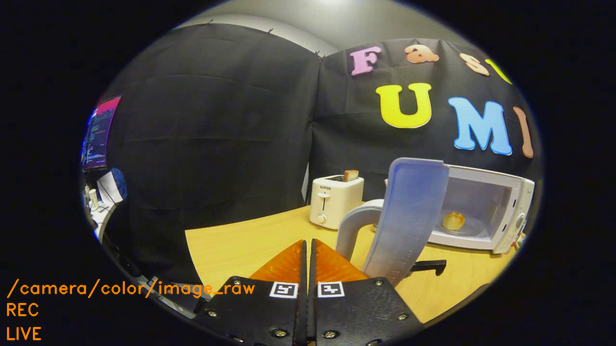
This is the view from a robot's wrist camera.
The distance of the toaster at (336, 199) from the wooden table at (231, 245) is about 31.9 centimetres.
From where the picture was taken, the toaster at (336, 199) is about 43.7 centimetres away.
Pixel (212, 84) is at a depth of 51.5 centimetres.
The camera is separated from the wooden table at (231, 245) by 32.5 centimetres.
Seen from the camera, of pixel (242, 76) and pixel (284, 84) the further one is pixel (284, 84).
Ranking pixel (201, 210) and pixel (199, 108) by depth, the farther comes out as pixel (201, 210).
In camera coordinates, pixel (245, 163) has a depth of 74.2 centimetres.
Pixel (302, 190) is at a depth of 102.7 centimetres.
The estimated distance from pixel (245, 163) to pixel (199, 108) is 40.7 centimetres.
